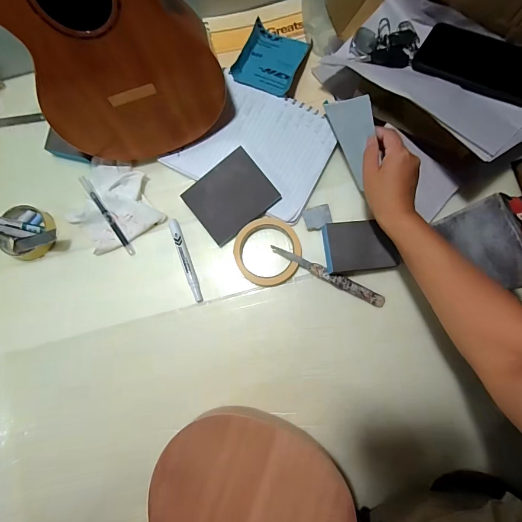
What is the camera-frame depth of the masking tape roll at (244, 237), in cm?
48.7
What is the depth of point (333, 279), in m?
0.471
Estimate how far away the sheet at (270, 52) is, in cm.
52.3
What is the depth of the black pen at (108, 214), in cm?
50.1
